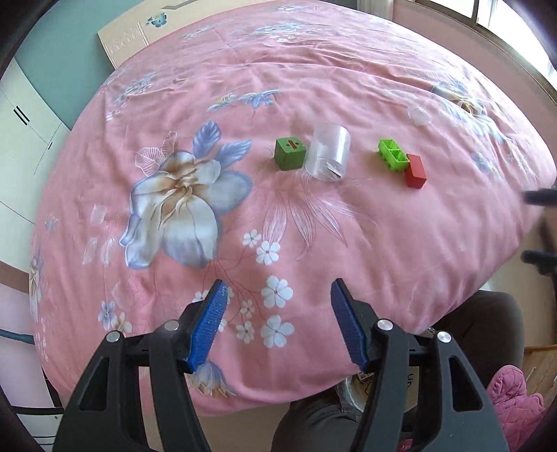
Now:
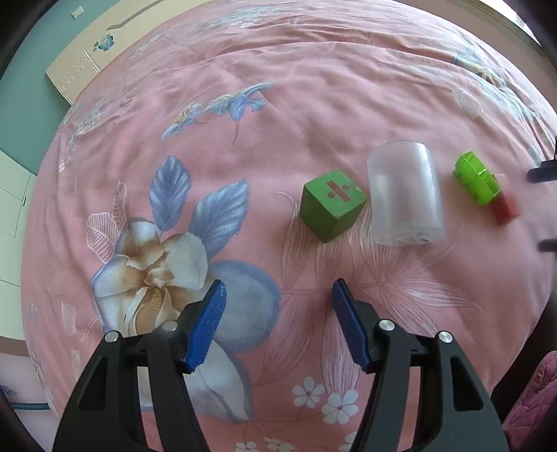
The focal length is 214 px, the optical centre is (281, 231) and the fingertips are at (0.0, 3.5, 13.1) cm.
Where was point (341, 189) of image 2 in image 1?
[294, 143]
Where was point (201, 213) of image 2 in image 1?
[223, 151]
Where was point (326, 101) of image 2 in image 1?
[309, 105]
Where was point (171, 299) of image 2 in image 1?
[192, 191]
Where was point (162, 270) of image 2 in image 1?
[191, 177]
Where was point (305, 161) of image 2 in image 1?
[286, 135]
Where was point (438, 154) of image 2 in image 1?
[369, 140]
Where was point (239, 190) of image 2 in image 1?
[246, 143]
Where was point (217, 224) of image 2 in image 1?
[230, 155]
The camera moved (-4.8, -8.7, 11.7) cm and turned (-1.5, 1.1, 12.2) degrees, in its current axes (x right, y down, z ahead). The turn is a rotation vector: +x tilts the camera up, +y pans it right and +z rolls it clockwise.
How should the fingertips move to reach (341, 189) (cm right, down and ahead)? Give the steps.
Match in image 1: (294, 143)
Lens distortion: small
Corrected for the turn = (294, 143) rotated by (1.5, -1.1, -12.2) degrees = (270, 136)
Parallax in x = 270 − 341 = -71 px
Pixels from centre = 270 − 281 = -11 px
Depth = (focal length × move right − pixels from centre × move ahead) ÷ parallax = (214 × (-4.8) − (-11) × 11.7) ÷ (-71) = (-1027.2 − (-128.7)) ÷ (-71) = -898.5 ÷ (-71) = 12.7 cm
Right of the camera ≈ 3.8 cm
Down from the camera ≈ -2.6 cm
From the fingertips = (right, down, depth) − fingertips = (3.8, -2.6, 12.7) − (0.0, 3.5, 13.1) = (3.8, -6.1, -0.4) cm
Would closing now pinch that exact spot? no
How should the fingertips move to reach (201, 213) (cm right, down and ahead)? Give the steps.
Match in image 1: (223, 151)
Lens distortion: too large to triangulate
Depth ≈ 16.0 cm
Right of the camera ≈ -6.3 cm
Down from the camera ≈ -1.4 cm
From the fingertips = (right, down, depth) − fingertips = (-6.3, -1.4, 16.0) − (0.0, 3.5, 13.1) = (-6.3, -4.9, 2.9) cm
Would closing now pinch that exact spot? no
